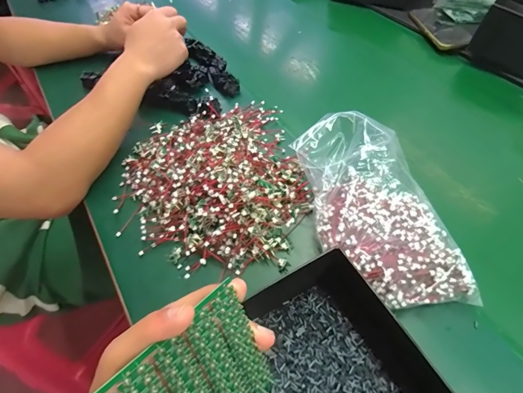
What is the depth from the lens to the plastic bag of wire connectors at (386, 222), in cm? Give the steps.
Edge pixels: (325, 115), (430, 304)
Actual size across the line of sight ≈ 23.9 cm
Apparent size = √((430 - 325)² + (304 - 115)²) = 216 px
Focal length ≈ 340 px
Distance = focal length × actual size / apparent size = 340 × 23.9 / 216 = 37.6 cm
